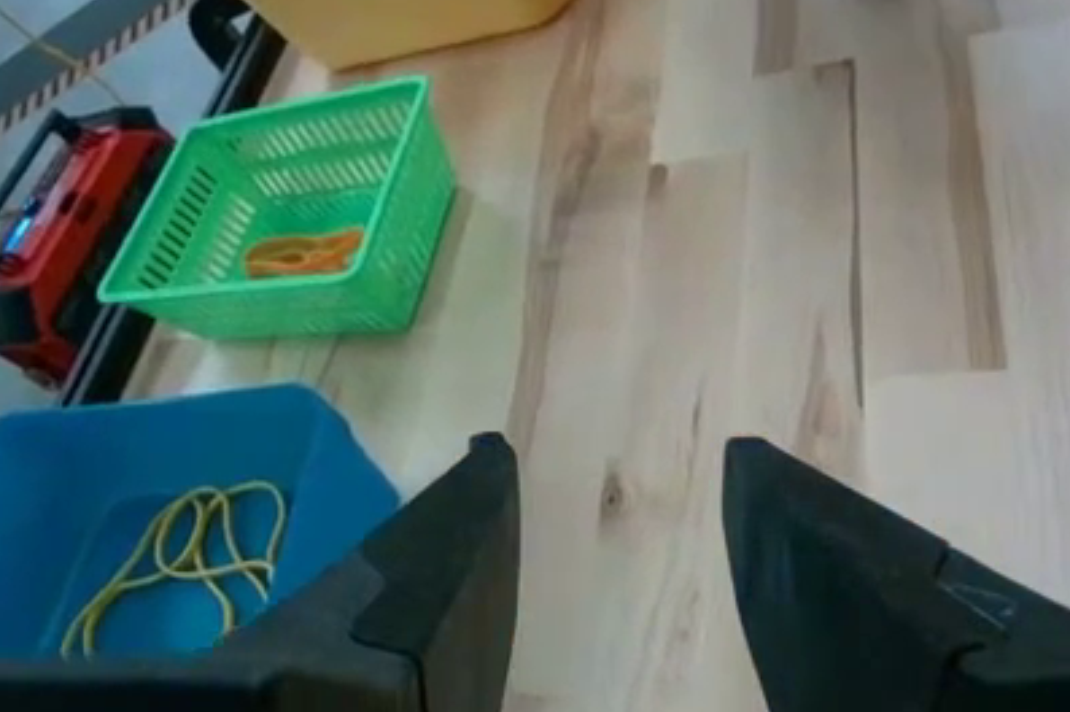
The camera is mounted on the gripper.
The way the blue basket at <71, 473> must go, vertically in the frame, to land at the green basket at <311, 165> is up.
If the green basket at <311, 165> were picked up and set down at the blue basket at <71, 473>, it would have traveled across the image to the left.
